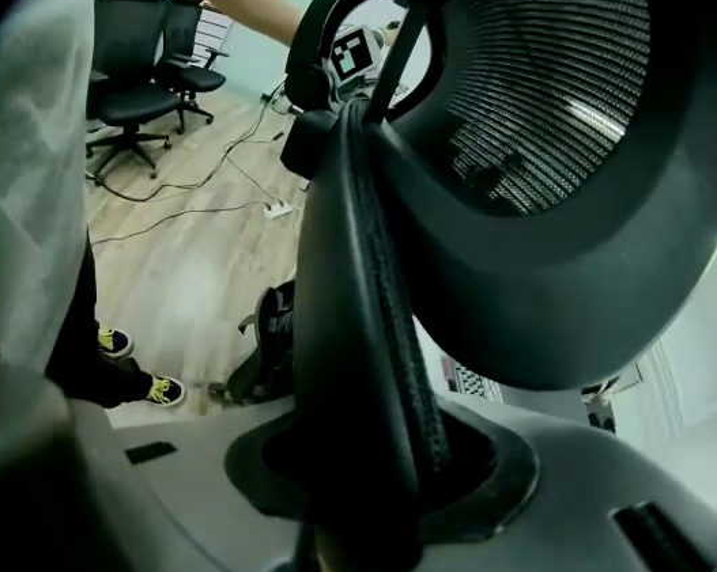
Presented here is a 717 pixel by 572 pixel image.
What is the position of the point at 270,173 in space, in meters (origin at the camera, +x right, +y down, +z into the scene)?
(-0.811, -1.005, 1.661)

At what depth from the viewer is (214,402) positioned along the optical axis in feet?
2.394

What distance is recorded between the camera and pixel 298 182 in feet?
6.080

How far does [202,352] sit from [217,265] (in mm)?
469

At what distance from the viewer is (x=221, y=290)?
985mm

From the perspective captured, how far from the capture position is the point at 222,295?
0.977 meters

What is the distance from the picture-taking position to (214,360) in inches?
32.13

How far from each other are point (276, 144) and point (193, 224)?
5.006 feet

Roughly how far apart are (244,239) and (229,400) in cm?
90.6

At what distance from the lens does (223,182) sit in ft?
4.275

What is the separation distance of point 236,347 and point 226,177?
1.263 meters

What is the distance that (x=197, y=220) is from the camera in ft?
3.472

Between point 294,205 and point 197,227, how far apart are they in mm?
812

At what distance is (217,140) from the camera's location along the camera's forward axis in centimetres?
144.1

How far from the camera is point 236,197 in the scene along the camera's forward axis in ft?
4.309

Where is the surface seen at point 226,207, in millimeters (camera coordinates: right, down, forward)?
(-895, -522, 1229)

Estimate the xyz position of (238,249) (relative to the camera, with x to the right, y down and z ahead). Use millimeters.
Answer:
(-722, -217, 1153)
